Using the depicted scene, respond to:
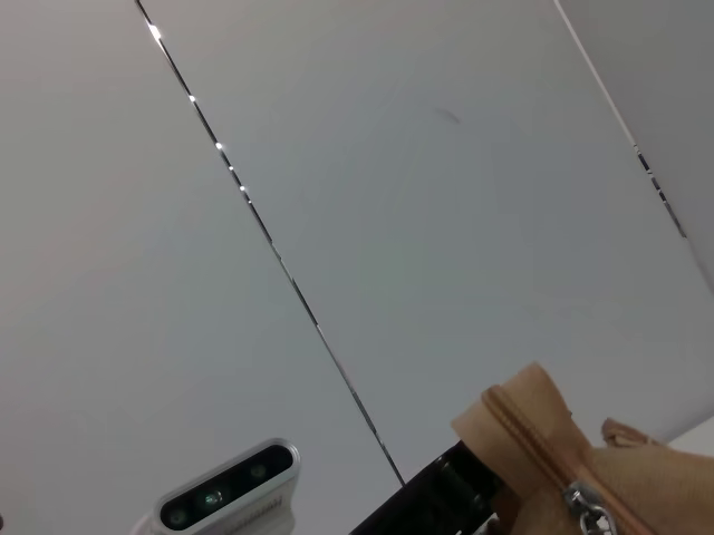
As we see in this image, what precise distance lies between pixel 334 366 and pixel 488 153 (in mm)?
297

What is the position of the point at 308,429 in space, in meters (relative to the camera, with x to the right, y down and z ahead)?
(-0.060, 0.173, 0.728)

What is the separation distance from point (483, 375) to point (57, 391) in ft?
1.479

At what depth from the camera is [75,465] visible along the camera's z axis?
693 millimetres

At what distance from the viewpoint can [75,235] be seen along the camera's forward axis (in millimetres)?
702

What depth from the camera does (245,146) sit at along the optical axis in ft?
2.402

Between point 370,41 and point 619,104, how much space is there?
0.298 metres

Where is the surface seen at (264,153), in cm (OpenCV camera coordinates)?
(-10.8, -12.6, 73.4)

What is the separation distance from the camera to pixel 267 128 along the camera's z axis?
73.6 cm

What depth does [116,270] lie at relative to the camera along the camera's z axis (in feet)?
2.320

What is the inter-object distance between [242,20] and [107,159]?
0.209 meters

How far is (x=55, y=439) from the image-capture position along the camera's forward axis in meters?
0.691

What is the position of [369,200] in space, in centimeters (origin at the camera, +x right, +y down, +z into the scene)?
(0.6, -7.7, 74.9)

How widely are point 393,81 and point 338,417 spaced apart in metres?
0.377

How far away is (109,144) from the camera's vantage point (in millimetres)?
711

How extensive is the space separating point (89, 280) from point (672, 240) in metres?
0.653

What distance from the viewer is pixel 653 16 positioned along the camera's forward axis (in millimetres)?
723

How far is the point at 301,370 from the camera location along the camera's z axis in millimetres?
730
